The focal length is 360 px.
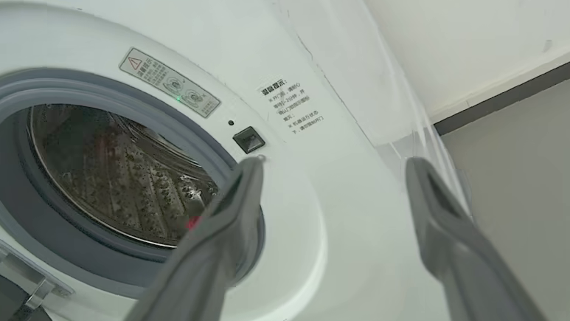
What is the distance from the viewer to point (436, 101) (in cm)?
88.0

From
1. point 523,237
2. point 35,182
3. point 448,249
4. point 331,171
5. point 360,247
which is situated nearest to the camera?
point 448,249

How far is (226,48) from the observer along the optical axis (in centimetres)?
26.6

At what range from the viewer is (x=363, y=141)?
295 mm

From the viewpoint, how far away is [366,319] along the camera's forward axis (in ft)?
1.480

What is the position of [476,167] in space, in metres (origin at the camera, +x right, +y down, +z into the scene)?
(0.437, 0.017, 0.785)

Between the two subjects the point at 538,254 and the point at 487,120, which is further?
the point at 487,120

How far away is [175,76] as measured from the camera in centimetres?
31.1

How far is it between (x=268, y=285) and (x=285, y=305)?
4.1 centimetres

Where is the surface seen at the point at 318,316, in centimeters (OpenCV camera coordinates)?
(4.2, 19.6, 46.0)

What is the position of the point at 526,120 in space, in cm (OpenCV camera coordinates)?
(56.2, -9.3, 78.1)

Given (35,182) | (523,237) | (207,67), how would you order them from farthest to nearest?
(523,237) > (35,182) > (207,67)

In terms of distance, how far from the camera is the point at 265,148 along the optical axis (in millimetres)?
340

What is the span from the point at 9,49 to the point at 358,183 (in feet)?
1.043

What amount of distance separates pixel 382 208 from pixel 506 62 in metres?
0.673

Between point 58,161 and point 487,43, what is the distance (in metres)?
0.862

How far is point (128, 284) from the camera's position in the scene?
52.8 centimetres

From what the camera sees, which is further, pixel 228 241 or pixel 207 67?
pixel 207 67

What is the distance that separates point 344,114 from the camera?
28.2 centimetres

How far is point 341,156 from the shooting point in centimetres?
30.6

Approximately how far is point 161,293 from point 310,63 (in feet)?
0.715

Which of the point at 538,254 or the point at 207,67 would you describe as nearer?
the point at 207,67

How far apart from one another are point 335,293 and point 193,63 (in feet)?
0.987
